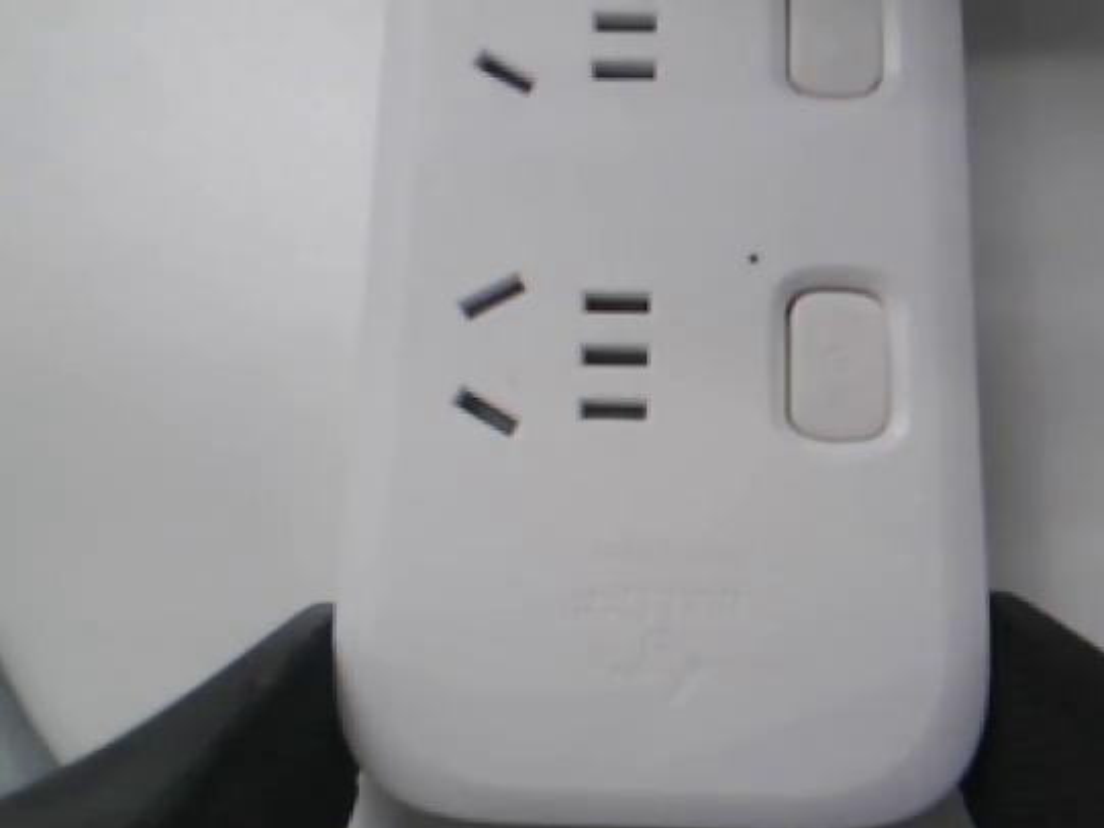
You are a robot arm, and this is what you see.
Would pushing the switch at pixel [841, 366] away from the power strip send it rightward in this image? Answer: yes
Going by the picture, should the switch be shifted right or left to make it more off-centre? Answer: right
